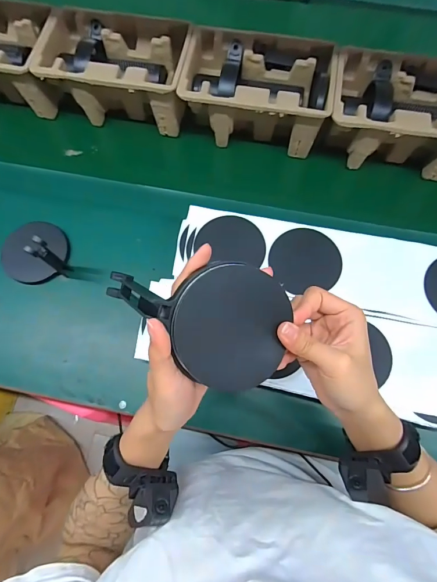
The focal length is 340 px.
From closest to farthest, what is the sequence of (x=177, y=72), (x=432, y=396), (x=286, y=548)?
(x=286, y=548), (x=432, y=396), (x=177, y=72)

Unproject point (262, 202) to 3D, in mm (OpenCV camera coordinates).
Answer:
(90, -181, 688)

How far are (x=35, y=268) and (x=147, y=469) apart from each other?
13.45 inches

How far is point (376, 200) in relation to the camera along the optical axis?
2.090 feet

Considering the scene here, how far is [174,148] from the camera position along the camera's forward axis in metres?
0.682

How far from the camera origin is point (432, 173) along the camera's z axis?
1.806ft

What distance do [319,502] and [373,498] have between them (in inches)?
1.76

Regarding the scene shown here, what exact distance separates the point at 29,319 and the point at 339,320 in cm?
45.0

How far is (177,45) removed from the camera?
532 mm

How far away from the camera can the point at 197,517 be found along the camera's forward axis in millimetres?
292

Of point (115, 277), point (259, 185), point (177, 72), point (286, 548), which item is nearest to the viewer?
point (286, 548)

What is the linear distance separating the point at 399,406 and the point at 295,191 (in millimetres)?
407

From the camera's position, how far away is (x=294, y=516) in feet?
0.920

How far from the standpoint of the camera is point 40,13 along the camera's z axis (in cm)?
56.9

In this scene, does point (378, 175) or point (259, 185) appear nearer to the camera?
point (378, 175)

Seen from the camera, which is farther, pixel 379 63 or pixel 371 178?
pixel 371 178

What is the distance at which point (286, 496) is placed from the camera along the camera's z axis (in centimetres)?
31.3

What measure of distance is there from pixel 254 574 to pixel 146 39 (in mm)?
716

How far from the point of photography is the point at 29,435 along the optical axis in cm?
98.4

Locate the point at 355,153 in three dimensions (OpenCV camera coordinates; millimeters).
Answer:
(218, -220, 536)

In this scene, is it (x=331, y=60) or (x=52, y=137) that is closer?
(x=331, y=60)

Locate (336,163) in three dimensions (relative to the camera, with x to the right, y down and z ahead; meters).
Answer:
(0.207, -0.224, 0.591)

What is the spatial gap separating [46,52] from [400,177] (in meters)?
0.621
